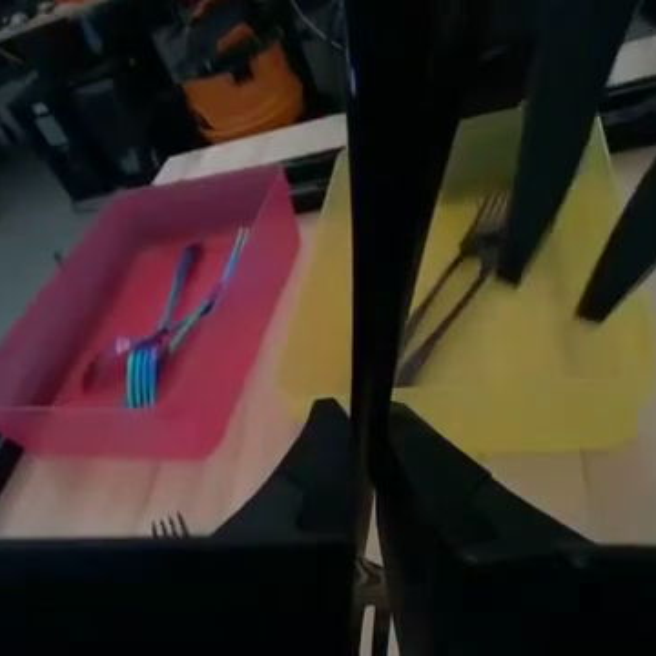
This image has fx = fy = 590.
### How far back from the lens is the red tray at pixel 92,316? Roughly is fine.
Roughly 51 cm.

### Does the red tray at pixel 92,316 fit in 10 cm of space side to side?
No

